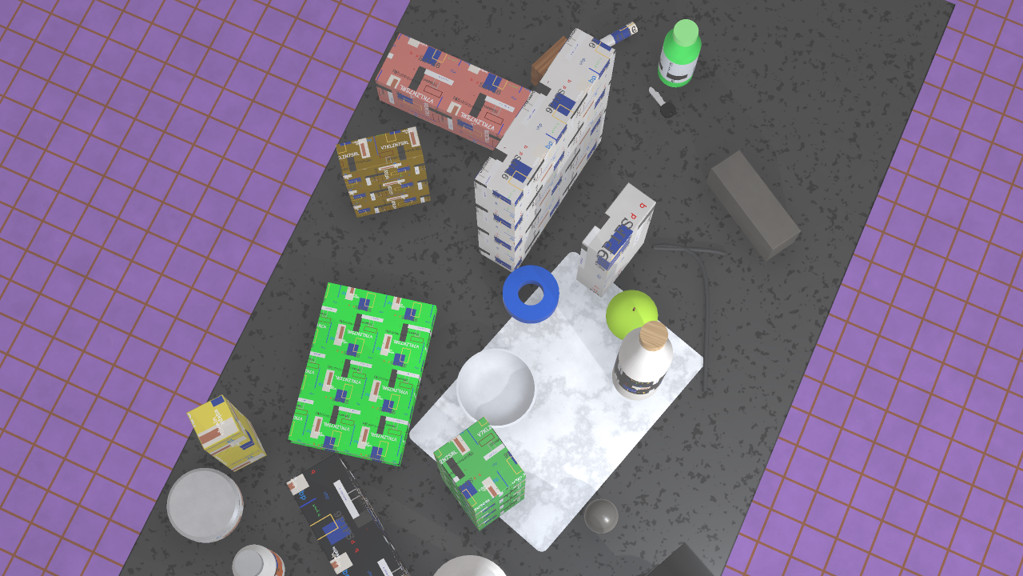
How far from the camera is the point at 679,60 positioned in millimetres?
1845

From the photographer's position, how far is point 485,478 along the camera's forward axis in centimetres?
157.9

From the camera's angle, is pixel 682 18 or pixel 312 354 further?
pixel 682 18

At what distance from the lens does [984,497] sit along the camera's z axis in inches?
101.43

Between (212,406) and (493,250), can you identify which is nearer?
(212,406)

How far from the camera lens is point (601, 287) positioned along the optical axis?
1816 millimetres

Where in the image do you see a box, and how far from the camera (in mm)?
(543,150), 1603 mm

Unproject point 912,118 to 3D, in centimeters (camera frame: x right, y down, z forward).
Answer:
(72.9, -30.7, 274.7)

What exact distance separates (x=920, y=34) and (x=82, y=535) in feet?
5.193

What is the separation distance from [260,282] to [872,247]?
42.79 inches

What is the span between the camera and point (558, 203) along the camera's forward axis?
187.4cm

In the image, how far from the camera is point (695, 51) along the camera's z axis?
184.0cm

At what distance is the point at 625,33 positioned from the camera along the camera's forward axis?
193.2 cm

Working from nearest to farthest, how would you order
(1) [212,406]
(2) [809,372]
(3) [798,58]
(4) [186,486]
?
(1) [212,406] < (4) [186,486] < (3) [798,58] < (2) [809,372]

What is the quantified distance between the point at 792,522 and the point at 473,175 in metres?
1.006

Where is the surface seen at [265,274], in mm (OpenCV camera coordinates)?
(-435, -23, 2674)

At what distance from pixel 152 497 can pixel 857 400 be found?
1225 millimetres

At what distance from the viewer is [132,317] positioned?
2654 millimetres
